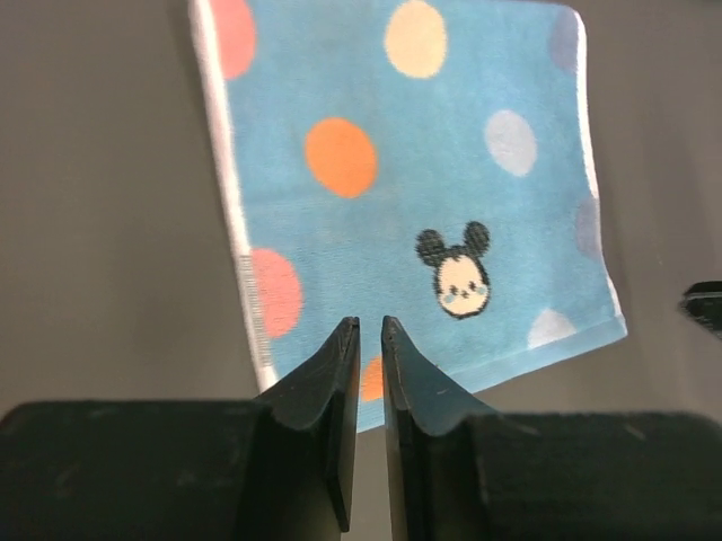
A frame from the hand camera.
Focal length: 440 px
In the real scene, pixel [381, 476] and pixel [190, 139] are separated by 8.4 inches, point to point.
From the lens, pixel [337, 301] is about 9.8 inches away.
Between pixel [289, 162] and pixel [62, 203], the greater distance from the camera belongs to pixel [289, 162].
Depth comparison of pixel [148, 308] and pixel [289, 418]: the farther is pixel [148, 308].
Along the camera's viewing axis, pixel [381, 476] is 9.9 inches out.
